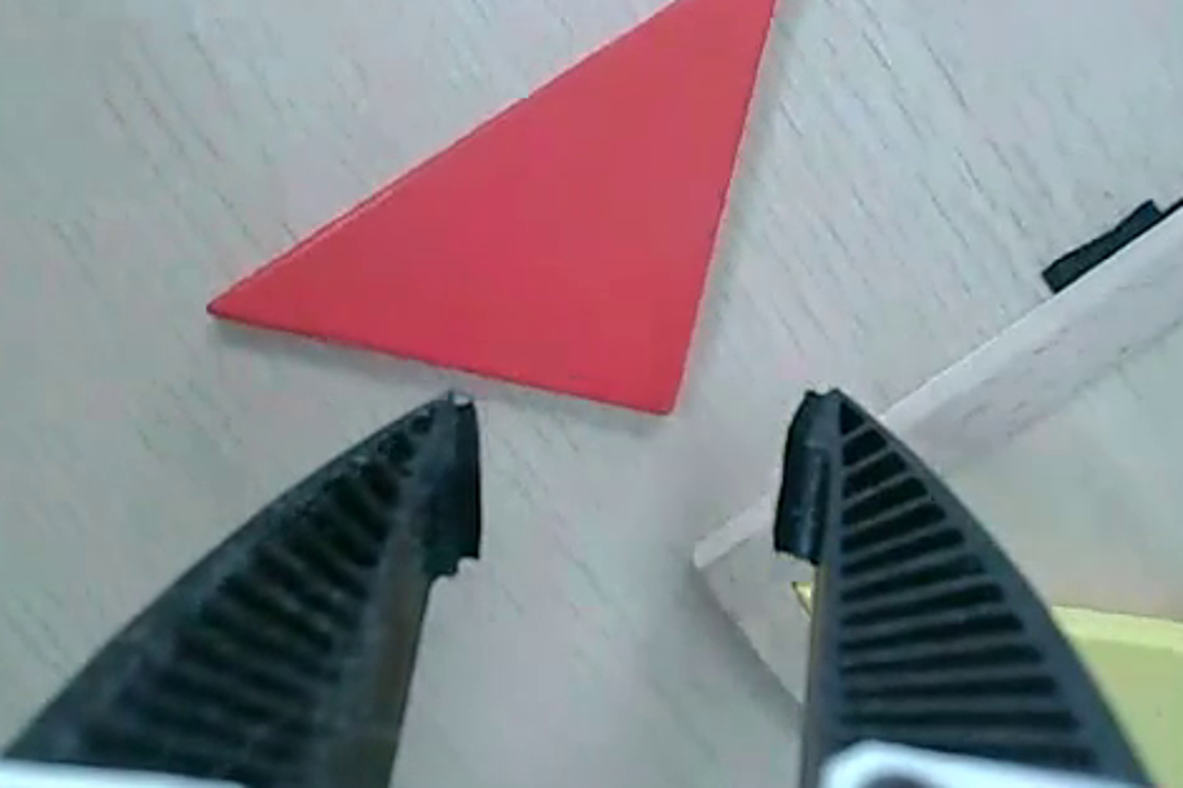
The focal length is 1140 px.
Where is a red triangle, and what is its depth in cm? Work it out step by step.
Position in the image: (534, 212)
Endpoints: (493, 118), (676, 401)
Span in the image = √((676 − 493)² + (401 − 118)²) = 337 px
Real span ≈ 4.9 cm
Distance = focal length × real span ÷ span in the image = 1140 × 4.9 ÷ 337 = 16.6 cm
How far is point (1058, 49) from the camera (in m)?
0.163
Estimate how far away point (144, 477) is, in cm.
17.2
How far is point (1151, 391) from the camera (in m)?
0.168
